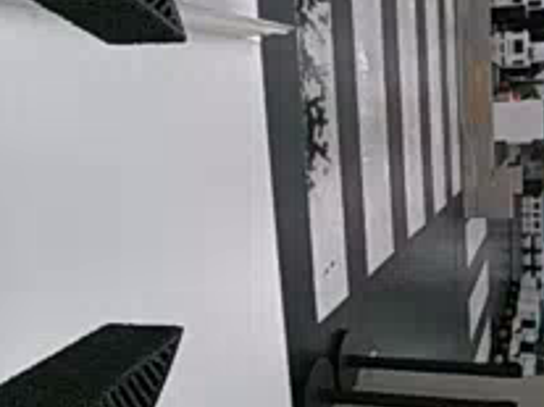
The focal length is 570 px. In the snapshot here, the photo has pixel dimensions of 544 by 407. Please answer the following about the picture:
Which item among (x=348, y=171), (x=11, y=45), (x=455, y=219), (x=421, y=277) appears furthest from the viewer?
(x=455, y=219)

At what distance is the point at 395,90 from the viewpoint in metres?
3.78

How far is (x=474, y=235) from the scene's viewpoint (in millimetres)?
6966

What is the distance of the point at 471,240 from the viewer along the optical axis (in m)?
6.82

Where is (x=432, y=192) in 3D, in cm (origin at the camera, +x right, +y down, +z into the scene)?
(140.0, -9.1, 484.1)

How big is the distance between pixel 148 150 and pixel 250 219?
0.551 feet

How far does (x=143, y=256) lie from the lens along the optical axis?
0.48 m

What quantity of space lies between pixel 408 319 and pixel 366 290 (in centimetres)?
102.0

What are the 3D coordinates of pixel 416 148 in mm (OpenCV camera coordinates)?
(1126, -431, 4325)

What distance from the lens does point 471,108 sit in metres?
6.55

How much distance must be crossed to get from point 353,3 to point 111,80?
2.84m

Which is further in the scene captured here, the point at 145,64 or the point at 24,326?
the point at 145,64

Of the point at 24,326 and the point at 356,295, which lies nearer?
the point at 24,326

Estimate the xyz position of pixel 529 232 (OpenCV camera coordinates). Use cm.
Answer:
(610.0, 70.7, 1275.1)

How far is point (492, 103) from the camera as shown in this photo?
7839 millimetres

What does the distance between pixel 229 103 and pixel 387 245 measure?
10.308ft

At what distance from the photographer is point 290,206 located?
2.40 meters

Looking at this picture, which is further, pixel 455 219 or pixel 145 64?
pixel 455 219

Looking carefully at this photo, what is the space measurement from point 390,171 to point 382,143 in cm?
24.9

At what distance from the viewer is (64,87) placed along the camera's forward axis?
41.0 cm

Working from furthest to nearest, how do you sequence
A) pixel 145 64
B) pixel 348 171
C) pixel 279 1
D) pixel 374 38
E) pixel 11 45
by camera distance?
pixel 374 38 > pixel 348 171 > pixel 279 1 > pixel 145 64 > pixel 11 45

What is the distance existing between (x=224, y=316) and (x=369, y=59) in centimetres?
294.0

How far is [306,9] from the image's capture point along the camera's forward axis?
2528 millimetres
